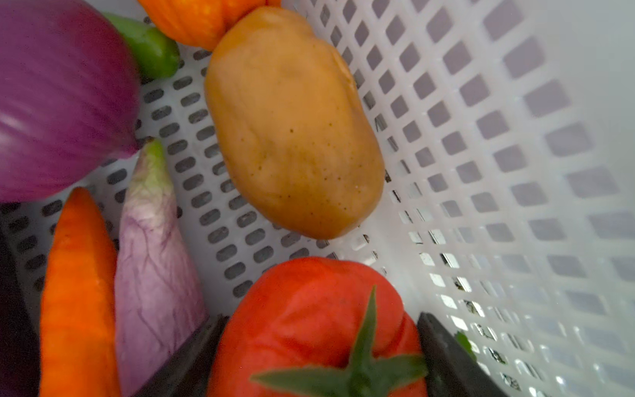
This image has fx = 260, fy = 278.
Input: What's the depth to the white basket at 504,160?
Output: ~7.0 cm
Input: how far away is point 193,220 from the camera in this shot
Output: ~13.1 cm
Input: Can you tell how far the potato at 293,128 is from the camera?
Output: ~8.5 cm
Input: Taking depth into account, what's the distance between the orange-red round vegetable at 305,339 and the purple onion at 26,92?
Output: ~10.3 cm
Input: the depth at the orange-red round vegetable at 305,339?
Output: ~6.4 cm
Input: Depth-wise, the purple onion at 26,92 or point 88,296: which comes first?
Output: the purple onion at 26,92
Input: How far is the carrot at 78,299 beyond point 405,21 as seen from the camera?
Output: ~2.3 cm
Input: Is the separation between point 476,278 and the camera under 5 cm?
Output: no
